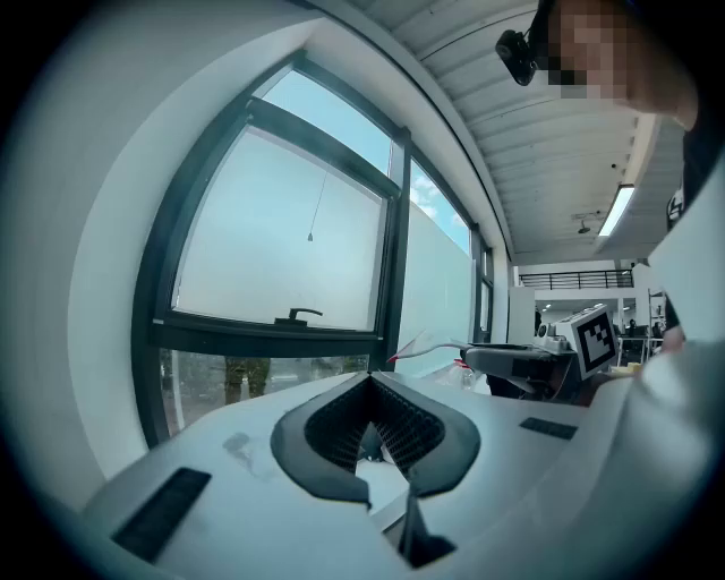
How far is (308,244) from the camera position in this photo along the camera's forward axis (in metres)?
0.656

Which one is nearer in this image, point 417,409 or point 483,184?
point 417,409

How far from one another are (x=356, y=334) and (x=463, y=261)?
1.746 m

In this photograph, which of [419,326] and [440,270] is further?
[440,270]

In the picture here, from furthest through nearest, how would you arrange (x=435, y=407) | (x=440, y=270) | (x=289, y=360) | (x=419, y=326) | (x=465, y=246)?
(x=465, y=246) → (x=440, y=270) → (x=419, y=326) → (x=289, y=360) → (x=435, y=407)

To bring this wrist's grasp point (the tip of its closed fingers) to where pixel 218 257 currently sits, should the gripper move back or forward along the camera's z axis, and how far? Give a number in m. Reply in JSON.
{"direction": "forward", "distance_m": 0.334}

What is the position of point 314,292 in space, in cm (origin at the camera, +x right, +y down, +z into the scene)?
(-20.9, 1.4, 66.7)

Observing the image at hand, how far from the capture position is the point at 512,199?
73.38 inches

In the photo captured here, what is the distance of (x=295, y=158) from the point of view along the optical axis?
60.7 centimetres

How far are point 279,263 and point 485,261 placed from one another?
9.896ft

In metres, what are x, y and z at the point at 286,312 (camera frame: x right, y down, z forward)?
(-0.294, 0.083, 0.587)

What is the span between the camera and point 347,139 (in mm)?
822

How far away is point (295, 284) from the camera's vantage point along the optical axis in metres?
0.616

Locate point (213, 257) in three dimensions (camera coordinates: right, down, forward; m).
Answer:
(-0.488, -0.101, 0.434)

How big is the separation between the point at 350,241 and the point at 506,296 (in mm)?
2944

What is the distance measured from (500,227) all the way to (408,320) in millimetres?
2500

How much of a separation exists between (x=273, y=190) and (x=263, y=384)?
0.742 meters

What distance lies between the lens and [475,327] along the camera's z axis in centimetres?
194.2

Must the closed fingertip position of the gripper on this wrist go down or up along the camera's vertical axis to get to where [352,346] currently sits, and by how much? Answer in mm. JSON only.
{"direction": "down", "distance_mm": 192}

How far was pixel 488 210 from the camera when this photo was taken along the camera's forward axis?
187.4cm

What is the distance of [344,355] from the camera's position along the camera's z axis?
2.259 feet

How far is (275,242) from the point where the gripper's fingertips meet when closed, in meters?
0.614

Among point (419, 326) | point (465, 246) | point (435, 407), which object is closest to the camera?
point (435, 407)

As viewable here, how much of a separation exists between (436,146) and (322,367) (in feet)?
6.339

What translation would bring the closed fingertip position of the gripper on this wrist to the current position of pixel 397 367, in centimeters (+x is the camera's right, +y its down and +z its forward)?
(18.3, 44.0, 90.4)

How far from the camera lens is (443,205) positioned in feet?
5.358

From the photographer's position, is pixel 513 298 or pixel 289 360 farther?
pixel 513 298
